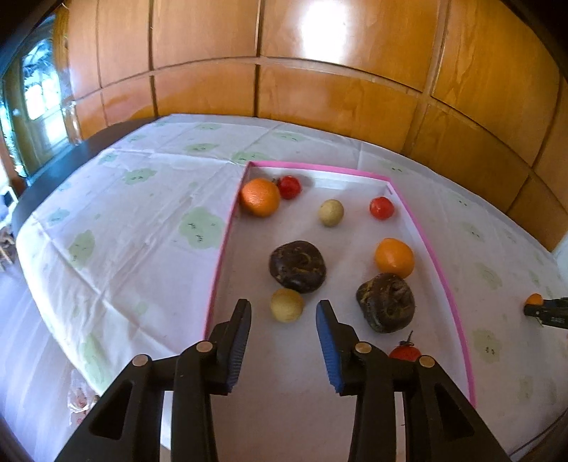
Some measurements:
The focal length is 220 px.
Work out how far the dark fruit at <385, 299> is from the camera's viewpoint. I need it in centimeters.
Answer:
14.1
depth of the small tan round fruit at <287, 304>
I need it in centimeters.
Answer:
13.9
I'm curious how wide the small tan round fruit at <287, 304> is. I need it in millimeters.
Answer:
22
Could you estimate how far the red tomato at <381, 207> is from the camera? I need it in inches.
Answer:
8.8
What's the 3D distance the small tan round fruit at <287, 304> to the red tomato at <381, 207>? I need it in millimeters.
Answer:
159
